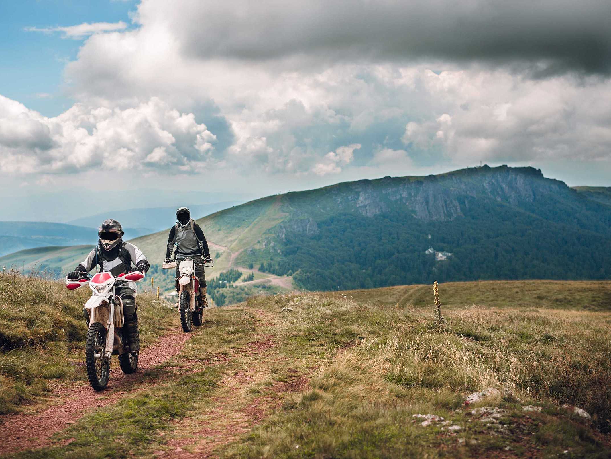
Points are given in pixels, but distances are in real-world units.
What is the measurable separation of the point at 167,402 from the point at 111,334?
1755 mm

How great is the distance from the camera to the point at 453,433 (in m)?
4.46

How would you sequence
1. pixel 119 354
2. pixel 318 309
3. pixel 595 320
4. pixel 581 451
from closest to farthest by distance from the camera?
pixel 581 451 → pixel 119 354 → pixel 318 309 → pixel 595 320

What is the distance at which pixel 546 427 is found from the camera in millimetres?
4535

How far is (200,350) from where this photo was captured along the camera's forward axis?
9.94 m

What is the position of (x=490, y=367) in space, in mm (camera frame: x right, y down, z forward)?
(3834, 2863, 8353)

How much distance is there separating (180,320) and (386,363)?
830cm

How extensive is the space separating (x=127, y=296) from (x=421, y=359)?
617cm

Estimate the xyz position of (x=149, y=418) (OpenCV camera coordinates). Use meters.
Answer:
(-2.22, 2.68, 5.55)

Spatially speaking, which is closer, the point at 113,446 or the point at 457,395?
the point at 113,446

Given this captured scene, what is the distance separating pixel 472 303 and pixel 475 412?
63347mm

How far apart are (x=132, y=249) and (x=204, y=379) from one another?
299 cm

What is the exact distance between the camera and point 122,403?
234 inches

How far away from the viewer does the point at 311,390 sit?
6.11 m

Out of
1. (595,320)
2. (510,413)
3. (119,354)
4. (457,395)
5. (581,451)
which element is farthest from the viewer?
(595,320)

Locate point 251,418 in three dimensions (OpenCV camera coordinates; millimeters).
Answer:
(-773, 2696, 5622)

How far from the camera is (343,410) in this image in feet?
17.3

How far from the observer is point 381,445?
13.7 ft

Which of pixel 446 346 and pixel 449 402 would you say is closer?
pixel 449 402

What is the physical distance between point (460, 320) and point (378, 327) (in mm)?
4397

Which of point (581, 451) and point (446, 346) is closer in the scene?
point (581, 451)

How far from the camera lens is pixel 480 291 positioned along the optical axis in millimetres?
71285

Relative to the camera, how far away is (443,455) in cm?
398
